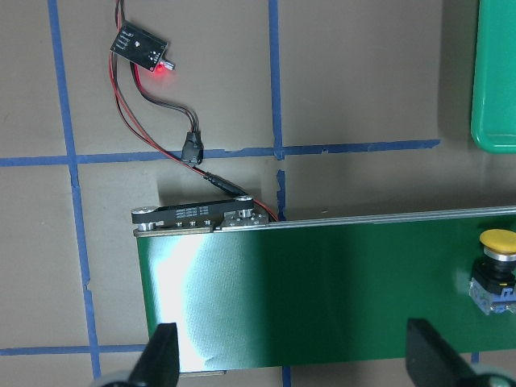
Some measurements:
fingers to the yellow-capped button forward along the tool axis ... 200 mm
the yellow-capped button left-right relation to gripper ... right
